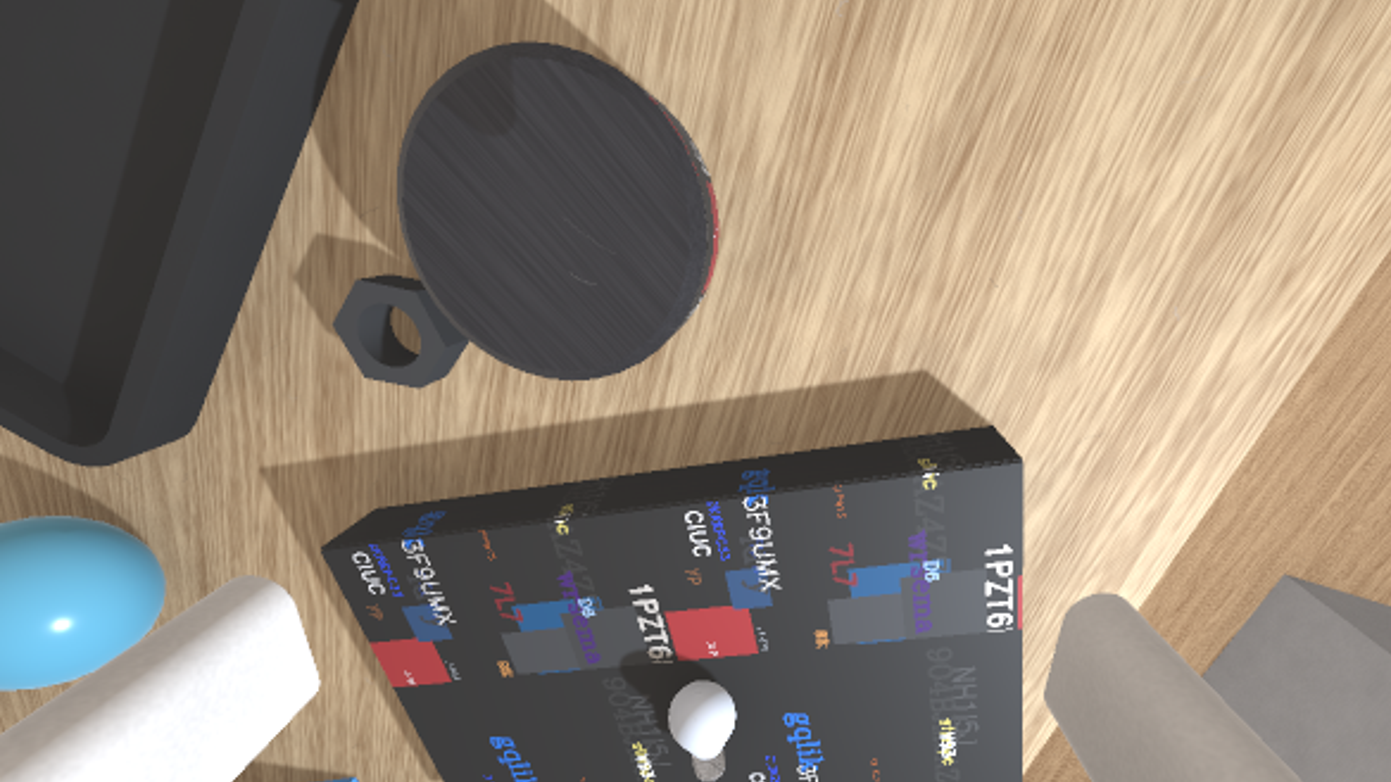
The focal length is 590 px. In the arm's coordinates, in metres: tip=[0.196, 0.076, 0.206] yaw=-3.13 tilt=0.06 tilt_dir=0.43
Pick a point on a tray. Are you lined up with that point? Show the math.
Tray: at (127, 134)
Where the gripper would land: (752, 385)
Offset right in the image ≈ -0.196 m
Offset up in the image ≈ 0.072 m
Image right, in the arm's axes = (cos(yaw), sin(yaw)) = (cos(-3.13), sin(-3.13)) = (-1.000, -0.012)
Image up, in the arm's axes = (-sin(yaw), cos(yaw)) = (0.012, -1.000)
Move = offset right * image right + offset up * image up = -0.196 * (-1.000, -0.012) + 0.072 * (0.012, -1.000) = (0.197, -0.070) m
Goal = tip + move = (0.196, 0.076) + (0.197, -0.070) = (0.393, 0.006) m
Distance to move = sqrt(0.197^2 + (-0.070)^2) = 0.209 m
Lined up (within 0.02 m)? 0.209 >= 0.02, so no
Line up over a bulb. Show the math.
Bulb: at (702, 726)
Where the gripper would land: (752, 385)
Offset right in the image ≈ -0.010 m
Offset up in the image ≈ -0.106 m
Image right, in the arm's axes = (cos(yaw), sin(yaw)) = (cos(-3.13), sin(-3.13)) = (-1.000, -0.012)
Image up, in the arm's axes = (-sin(yaw), cos(yaw)) = (0.012, -1.000)
Move = offset right * image right + offset up * image up = -0.010 * (-1.000, -0.012) + (-0.106) * (0.012, -1.000) = (0.009, 0.106) m
Goal = tip + move = (0.196, 0.076) + (0.009, 0.106) = (0.205, 0.182) m
Distance to move = sqrt(0.009^2 + 0.106^2) = 0.106 m
Lined up already (within 0.02 m)? 0.106 >= 0.02, so no
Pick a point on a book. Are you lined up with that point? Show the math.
Book: at (731, 593)
Where the gripper would land: (752, 385)
Offset right in the image ≈ -0.003 m
Offset up in the image ≈ -0.066 m
Image right, in the arm's axes = (cos(yaw), sin(yaw)) = (cos(-3.13), sin(-3.13)) = (-1.000, -0.012)
Image up, in the arm's axes = (-sin(yaw), cos(yaw)) = (0.012, -1.000)
Move = offset right * image right + offset up * image up = -0.003 * (-1.000, -0.012) + (-0.066) * (0.012, -1.000) = (0.002, 0.066) m
Goal = tip + move = (0.196, 0.076) + (0.002, 0.066) = (0.198, 0.142) m
Distance to move = sqrt(0.002^2 + 0.066^2) = 0.066 m
Lined up (within 0.02 m)? 0.066 >= 0.02, so no
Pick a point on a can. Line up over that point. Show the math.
Can: at (555, 210)
Where the gripper would land: (752, 385)
Offset right in the image ≈ -0.050 m
Offset up in the image ≈ 0.055 m
Image right, in the arm's axes = (cos(yaw), sin(yaw)) = (cos(-3.13), sin(-3.13)) = (-1.000, -0.012)
Image up, in the arm's axes = (-sin(yaw), cos(yaw)) = (0.012, -1.000)
Move = offset right * image right + offset up * image up = -0.050 * (-1.000, -0.012) + 0.055 * (0.012, -1.000) = (0.051, -0.054) m
Goal = tip + move = (0.196, 0.076) + (0.051, -0.054) = (0.247, 0.022) m
Distance to move = sqrt(0.051^2 + (-0.054)^2) = 0.074 m
Lined up already (within 0.02 m)? 0.074 >= 0.02, so no
